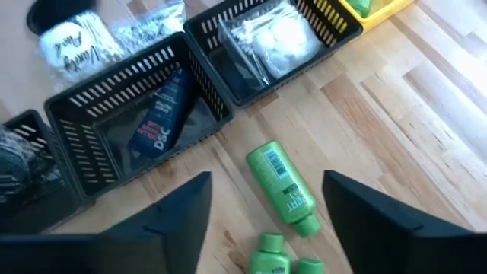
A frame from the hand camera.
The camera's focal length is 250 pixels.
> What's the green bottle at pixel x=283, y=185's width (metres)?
My estimate is 0.04 metres.
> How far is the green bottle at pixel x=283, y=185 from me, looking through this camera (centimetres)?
I'd say 24 centimetres.
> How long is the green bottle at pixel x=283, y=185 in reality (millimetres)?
I make the green bottle at pixel x=283, y=185 about 98 millimetres.
